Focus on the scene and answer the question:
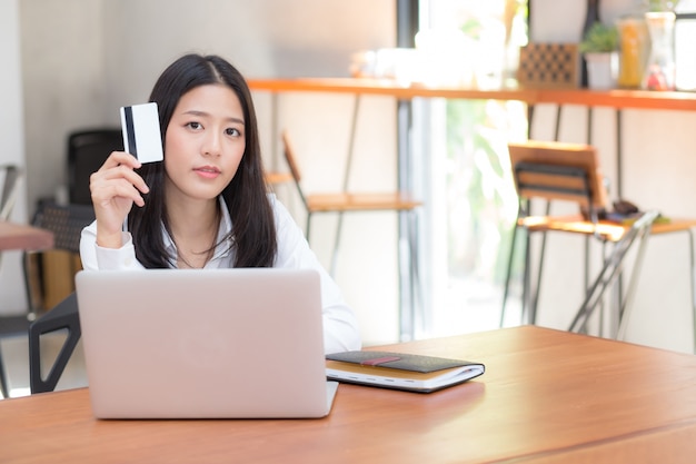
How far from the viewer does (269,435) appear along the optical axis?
2.27 meters

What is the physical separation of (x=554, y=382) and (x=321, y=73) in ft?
20.3

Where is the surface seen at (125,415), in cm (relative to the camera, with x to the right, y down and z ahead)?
(-31, 25, 239)

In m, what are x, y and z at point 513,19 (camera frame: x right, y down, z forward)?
(0.68, -0.87, 7.11)

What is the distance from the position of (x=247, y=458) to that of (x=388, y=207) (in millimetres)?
5041

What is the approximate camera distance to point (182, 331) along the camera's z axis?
2.33m

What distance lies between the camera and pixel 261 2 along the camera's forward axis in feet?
29.2

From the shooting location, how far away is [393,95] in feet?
23.3

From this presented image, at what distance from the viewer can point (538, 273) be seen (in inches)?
277

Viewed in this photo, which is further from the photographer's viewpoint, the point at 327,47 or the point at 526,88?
the point at 327,47

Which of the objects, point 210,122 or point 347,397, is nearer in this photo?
point 347,397

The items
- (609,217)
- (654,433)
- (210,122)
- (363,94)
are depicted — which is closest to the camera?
(654,433)

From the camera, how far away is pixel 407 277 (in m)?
8.43

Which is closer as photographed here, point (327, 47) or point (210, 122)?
point (210, 122)

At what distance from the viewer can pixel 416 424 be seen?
7.77ft

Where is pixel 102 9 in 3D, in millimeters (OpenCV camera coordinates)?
(-1517, -1376, 10687)

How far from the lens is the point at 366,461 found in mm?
2133

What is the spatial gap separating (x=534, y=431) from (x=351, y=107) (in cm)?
625

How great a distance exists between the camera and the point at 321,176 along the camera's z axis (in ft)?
28.5

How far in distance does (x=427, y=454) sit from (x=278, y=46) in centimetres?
681

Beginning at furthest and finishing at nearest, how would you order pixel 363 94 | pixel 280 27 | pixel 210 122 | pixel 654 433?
pixel 280 27 > pixel 363 94 > pixel 210 122 > pixel 654 433

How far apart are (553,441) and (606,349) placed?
0.79 metres

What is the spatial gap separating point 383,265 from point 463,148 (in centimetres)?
84
